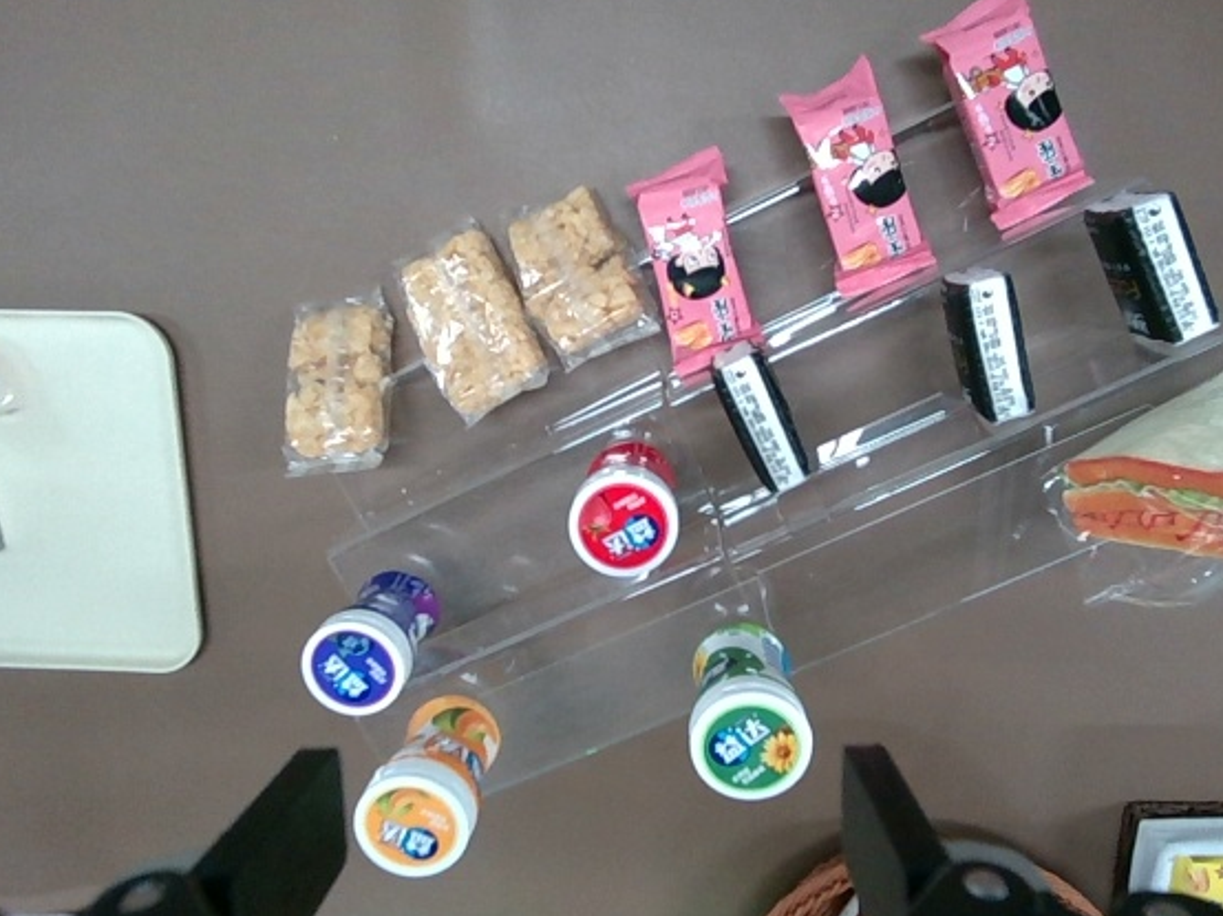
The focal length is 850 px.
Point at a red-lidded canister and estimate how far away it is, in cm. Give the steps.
Position in the image: (623, 526)
Edges: (572, 508), (676, 508)
Span in pixels = 676 - 572 = 104 px
True span ~ 5.2 cm
Depth = focal length * true span / span in pixels = 850 * 5.2 / 104 = 42.5 cm
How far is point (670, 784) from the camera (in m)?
0.645
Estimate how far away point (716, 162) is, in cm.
49.7
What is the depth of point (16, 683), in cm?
64.5
